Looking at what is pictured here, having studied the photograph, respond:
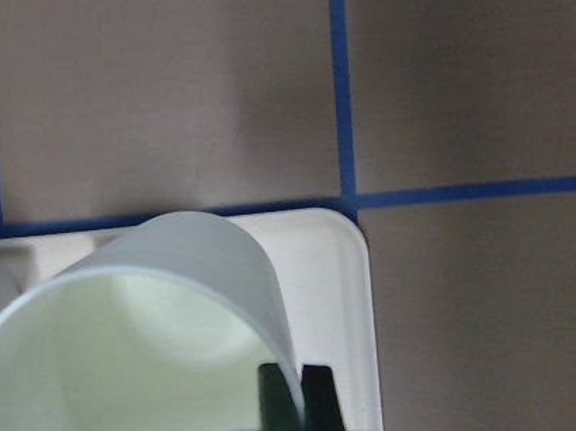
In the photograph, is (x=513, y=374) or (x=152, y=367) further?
(x=513, y=374)

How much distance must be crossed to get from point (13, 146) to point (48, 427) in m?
0.298

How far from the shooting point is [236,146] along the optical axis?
16.79 inches

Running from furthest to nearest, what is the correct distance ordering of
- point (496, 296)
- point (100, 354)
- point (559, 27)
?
point (496, 296) → point (559, 27) → point (100, 354)

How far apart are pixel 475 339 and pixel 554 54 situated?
193 mm

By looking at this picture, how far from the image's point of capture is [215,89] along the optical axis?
1.376 ft

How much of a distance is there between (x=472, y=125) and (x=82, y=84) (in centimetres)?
25.6

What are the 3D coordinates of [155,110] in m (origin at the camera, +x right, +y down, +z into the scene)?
(-0.087, -0.069, 0.422)

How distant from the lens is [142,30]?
41.2cm

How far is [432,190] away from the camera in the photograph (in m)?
0.432

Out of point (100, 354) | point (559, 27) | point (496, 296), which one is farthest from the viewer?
point (496, 296)

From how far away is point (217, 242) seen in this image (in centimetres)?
18.4

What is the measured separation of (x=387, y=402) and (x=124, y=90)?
0.903ft

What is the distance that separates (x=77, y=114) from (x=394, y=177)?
21.3 cm

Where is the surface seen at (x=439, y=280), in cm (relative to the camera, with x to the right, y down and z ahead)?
(10.0, 4.3, 44.3)

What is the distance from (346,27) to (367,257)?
150 mm

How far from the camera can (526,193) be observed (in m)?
0.433

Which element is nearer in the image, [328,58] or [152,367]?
[152,367]

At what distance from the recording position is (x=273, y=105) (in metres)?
0.422

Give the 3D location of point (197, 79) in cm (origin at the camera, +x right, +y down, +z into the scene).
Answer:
(-5.9, -8.9, 41.8)

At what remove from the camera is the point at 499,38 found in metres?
0.414

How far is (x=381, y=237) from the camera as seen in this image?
1.437 ft

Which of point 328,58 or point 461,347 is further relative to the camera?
point 461,347
